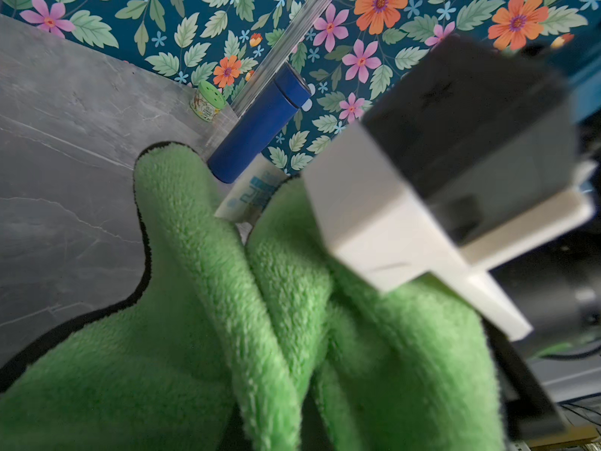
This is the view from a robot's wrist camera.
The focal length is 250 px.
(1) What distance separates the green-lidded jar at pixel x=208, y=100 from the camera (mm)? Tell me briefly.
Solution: 538 millimeters from the camera.
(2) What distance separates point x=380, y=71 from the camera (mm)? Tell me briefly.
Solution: 628 millimeters from the camera.
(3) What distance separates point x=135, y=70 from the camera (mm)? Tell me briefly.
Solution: 469 millimeters from the camera.
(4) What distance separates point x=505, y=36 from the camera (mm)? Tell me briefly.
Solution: 541 millimeters from the camera.
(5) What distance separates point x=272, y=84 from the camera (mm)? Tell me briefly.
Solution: 405 millimeters from the camera.
